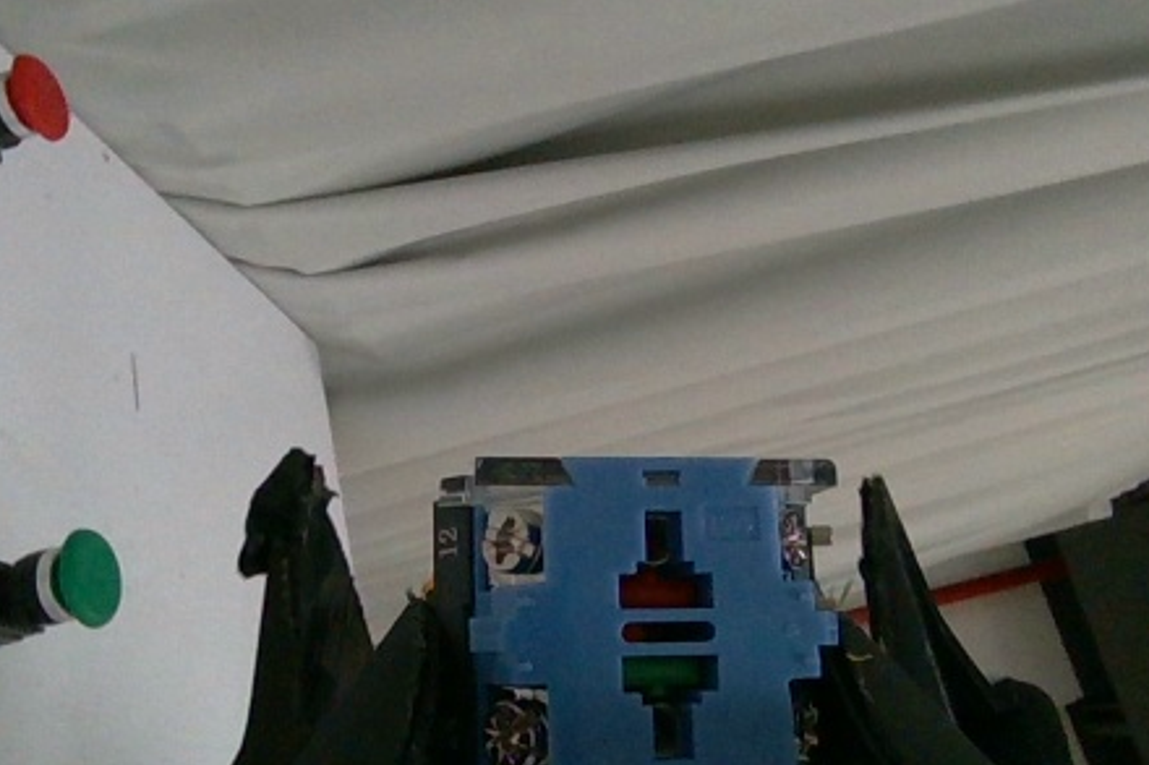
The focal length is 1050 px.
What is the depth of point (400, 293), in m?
0.837
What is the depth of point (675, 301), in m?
0.933
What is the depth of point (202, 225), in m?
0.741
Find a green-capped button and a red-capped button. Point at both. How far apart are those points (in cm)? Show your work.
Green-capped button: at (87, 567), depth: about 39.4 cm
Red-capped button: at (35, 87), depth: about 44.5 cm
Gap across the image: about 20.3 cm
Depth gap = 44.5 - 39.4 = 5.1 cm
Straight-line distance = sqrt(gap across the image^2 + depth gap^2) = sqrt(20.3^2 + 5.1^2) = 20.9 cm
